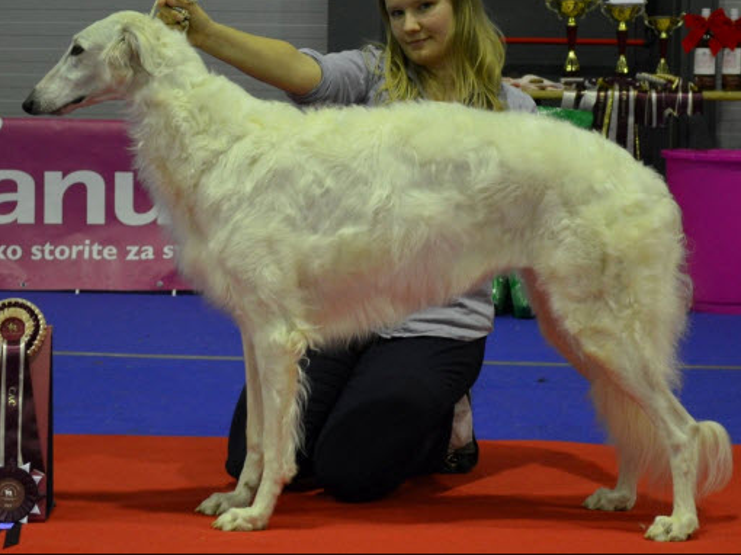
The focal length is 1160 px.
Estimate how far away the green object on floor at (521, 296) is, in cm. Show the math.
Edges: (510, 275), (524, 318)
Real size: about 26.2 cm
Apparent size = sqrt((524 - 510)^2 + (318 - 275)^2) = 45 px
Depth = focal length * real size / apparent size = 1160 * 26.2 / 45 = 675.4 cm
